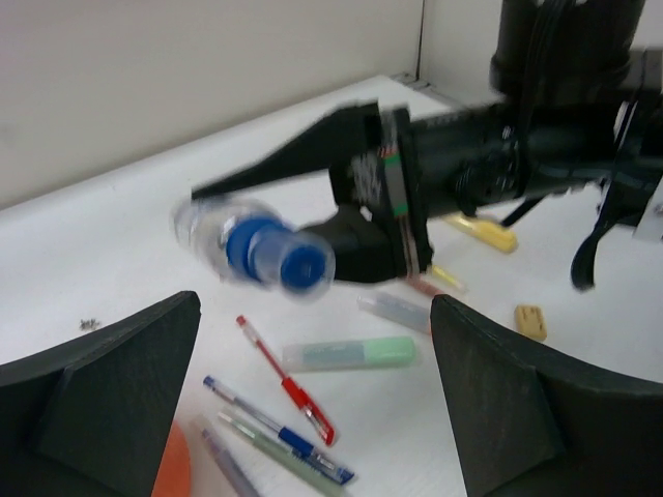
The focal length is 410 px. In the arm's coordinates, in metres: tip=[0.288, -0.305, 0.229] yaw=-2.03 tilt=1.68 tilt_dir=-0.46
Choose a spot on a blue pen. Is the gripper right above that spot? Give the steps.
Blue pen: pixel (305, 449)
Spot straight below the gripper: (324, 479)
Offset right in the image ~ -0.015 m
Offset up in the image ~ 0.021 m
Image right, in the arm's axes = (cos(yaw), sin(yaw)) = (cos(-2.03), sin(-2.03)) = (-0.443, -0.896)
Image up, in the arm's axes = (-sin(yaw), cos(yaw)) = (0.896, -0.443)
Move = offset right * image right + offset up * image up = -0.015 * (-0.443, -0.896) + 0.021 * (0.896, -0.443) = (0.025, 0.004) m
Goal = tip + move = (0.288, -0.305) + (0.025, 0.004) = (0.313, -0.301) m
Length of the move = sqrt(0.025**2 + 0.004**2) = 0.025 m
Lined up (within 0.02 m)? 0.025 >= 0.02, so no
